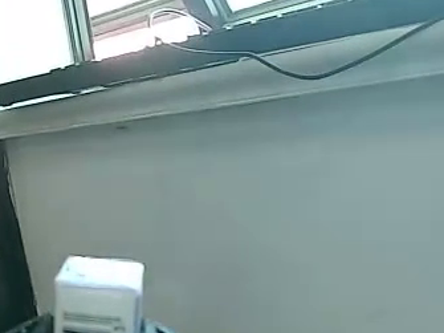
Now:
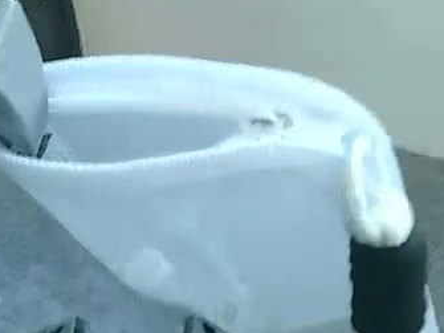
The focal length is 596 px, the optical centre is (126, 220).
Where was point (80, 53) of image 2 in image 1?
[34, 309]
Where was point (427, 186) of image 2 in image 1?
out of view
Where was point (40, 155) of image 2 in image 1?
out of view
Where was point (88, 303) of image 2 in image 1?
out of view
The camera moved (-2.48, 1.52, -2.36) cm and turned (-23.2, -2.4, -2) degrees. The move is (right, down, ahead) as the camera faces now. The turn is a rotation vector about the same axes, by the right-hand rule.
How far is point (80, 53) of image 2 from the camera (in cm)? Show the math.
Same point in image 1: (34, 309)
Lens distortion: small
Without the rotation = (34, 309) rotated by (23.2, 2.4, 2) degrees = (59, 61)
Parallax in x = 59 − 80 = -21 px
Pixels from centre = 59 − 126 = -67 px
Depth = (focal length × move right − pixels from centre × move ahead) / parallax = (596 × (-2.48) − (-67) × (-2.36)) / (-21) = (-1478.08 − 158.12) / (-21) = -1636.2 / (-21) = 77.9 cm
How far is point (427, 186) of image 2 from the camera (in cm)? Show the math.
Same point in image 1: out of view, so can't triangulate
Estimated depth ≈ 44.9 cm
